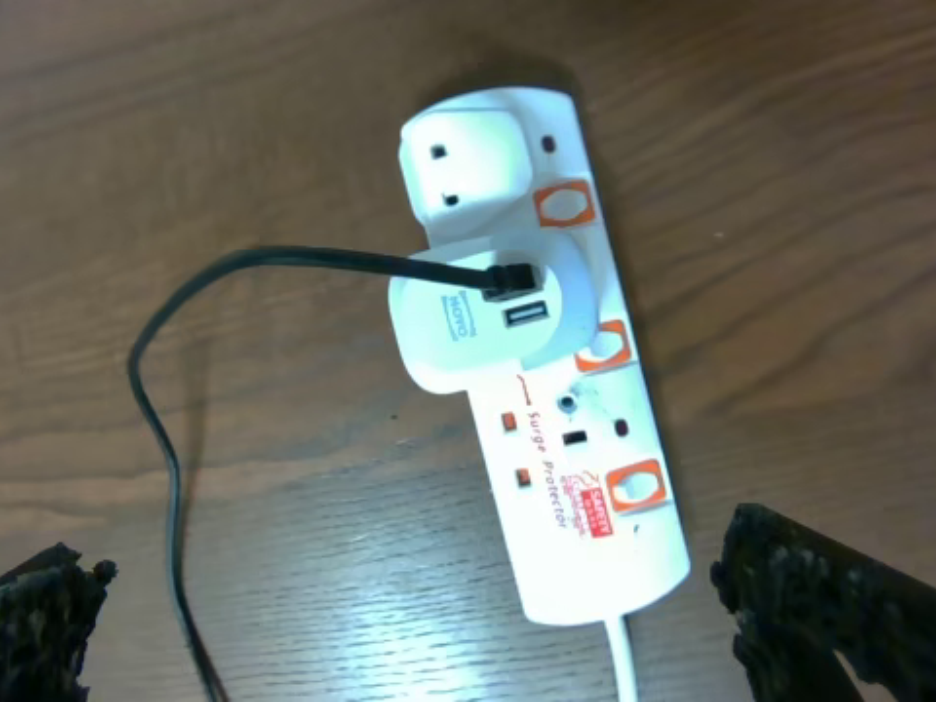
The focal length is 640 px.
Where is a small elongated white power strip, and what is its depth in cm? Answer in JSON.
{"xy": [533, 351], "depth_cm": 20.7}
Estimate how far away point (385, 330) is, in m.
0.28
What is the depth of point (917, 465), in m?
0.23
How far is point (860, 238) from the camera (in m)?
0.23
